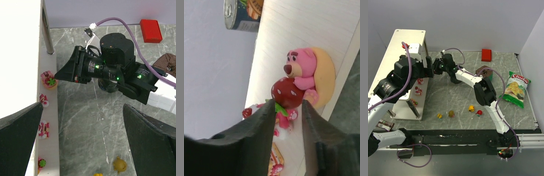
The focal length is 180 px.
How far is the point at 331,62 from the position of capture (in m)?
0.17

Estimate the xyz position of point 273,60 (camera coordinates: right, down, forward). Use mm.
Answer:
(3, -42, 278)

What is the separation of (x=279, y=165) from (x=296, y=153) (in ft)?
0.13

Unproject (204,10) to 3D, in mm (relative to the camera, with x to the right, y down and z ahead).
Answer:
(-161, -187, 449)

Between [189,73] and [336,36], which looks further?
[189,73]

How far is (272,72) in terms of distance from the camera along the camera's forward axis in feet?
0.93

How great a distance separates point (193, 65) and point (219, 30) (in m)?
0.12

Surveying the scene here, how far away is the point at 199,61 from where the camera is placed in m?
0.51

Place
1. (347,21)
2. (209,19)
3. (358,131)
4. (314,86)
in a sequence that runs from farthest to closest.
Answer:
(209,19)
(358,131)
(314,86)
(347,21)

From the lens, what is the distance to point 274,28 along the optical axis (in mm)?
272

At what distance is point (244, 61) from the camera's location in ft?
1.80

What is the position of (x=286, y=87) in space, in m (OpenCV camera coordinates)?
(0.014, -0.001, 0.167)

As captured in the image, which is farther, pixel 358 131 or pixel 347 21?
pixel 358 131

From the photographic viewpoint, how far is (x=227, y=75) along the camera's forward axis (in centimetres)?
55.5

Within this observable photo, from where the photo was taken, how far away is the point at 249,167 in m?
0.07

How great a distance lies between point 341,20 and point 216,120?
21.61 inches

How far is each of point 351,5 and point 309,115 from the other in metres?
0.11

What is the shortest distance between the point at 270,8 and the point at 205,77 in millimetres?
328

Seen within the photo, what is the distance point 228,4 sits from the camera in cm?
32.6

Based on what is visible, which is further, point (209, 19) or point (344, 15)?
point (209, 19)

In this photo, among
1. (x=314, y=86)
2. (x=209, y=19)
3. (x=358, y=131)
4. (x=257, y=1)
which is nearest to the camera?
(x=314, y=86)

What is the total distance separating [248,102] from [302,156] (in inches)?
7.46

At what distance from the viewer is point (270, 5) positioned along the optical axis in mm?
279
